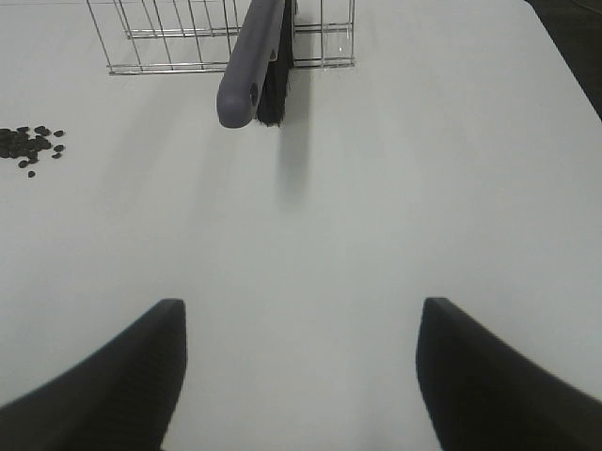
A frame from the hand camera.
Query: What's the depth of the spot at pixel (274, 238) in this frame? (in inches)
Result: ~16.1 in
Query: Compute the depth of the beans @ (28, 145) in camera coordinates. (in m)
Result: ~0.492 m
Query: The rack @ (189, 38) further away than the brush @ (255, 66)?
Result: Yes
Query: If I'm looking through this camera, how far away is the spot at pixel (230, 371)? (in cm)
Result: ~33.8 cm
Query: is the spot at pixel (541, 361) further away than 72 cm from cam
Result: No
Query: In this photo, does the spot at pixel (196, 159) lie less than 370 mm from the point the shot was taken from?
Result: No
